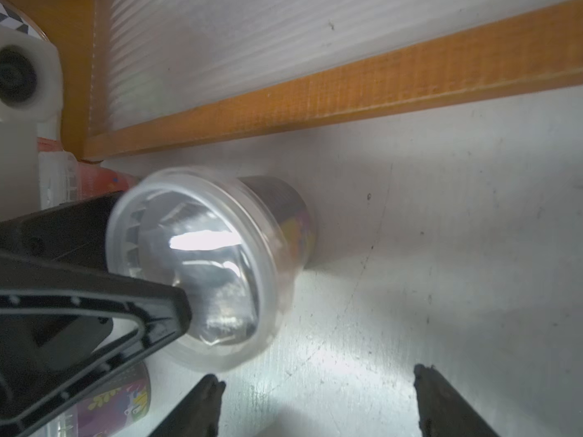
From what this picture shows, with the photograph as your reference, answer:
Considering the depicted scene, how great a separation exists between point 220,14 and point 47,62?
0.104 metres

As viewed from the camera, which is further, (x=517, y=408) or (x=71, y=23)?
(x=71, y=23)

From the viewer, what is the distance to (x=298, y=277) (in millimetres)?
144

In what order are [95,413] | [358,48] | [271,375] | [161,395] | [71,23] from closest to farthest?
[358,48], [271,375], [95,413], [161,395], [71,23]

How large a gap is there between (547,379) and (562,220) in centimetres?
4.9

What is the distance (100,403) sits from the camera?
20.0cm

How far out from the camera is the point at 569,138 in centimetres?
8.6

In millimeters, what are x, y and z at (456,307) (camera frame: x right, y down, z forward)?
(62, 31, 103)

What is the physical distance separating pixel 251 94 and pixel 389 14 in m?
0.073

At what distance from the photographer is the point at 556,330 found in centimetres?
8.7

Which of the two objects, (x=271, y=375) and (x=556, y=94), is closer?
(x=556, y=94)

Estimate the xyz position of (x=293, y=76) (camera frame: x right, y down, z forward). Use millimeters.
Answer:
(1, -70, 146)

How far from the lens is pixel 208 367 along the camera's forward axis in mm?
111

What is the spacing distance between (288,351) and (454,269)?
90 millimetres

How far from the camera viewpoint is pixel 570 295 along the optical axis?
0.085 metres

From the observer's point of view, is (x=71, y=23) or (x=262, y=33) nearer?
(x=262, y=33)

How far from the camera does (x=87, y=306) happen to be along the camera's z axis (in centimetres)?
10.1

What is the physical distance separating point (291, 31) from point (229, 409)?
0.208 metres

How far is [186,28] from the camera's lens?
0.206m

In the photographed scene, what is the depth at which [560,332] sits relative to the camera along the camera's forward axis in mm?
86

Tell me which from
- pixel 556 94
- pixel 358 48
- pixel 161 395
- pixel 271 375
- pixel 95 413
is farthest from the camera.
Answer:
pixel 161 395

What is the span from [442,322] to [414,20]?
112 mm

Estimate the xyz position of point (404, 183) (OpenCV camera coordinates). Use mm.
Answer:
(47, -14, 115)
